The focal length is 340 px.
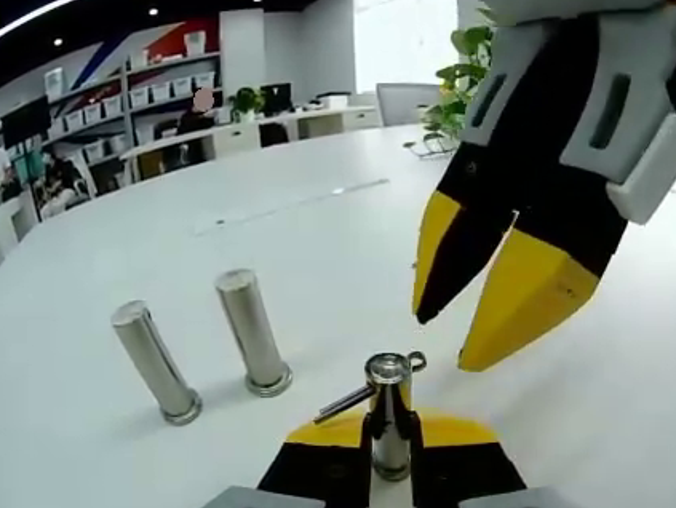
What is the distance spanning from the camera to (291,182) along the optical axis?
55.2 centimetres

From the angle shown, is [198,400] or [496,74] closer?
[496,74]

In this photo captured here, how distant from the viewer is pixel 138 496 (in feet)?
0.35

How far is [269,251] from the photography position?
32.2 centimetres

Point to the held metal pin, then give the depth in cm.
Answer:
[392, 412], 9.6 cm

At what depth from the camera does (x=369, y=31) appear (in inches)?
147.50

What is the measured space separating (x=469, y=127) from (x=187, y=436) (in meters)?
0.19

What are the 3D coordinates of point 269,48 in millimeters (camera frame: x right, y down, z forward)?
(-1273, -3466, 4929)

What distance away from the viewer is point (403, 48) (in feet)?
10.93

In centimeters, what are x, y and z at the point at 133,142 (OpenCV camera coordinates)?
(-309.3, -163.5, 418.8)

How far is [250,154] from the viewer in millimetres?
928

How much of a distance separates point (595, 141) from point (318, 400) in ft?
0.52

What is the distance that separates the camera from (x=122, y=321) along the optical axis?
125 millimetres

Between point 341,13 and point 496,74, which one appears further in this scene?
point 341,13

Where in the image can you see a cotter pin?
(352, 398)

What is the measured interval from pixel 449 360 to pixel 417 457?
4.25 inches

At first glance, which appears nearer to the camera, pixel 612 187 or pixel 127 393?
pixel 612 187

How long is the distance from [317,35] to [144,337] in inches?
232.47

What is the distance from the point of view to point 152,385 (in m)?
0.14
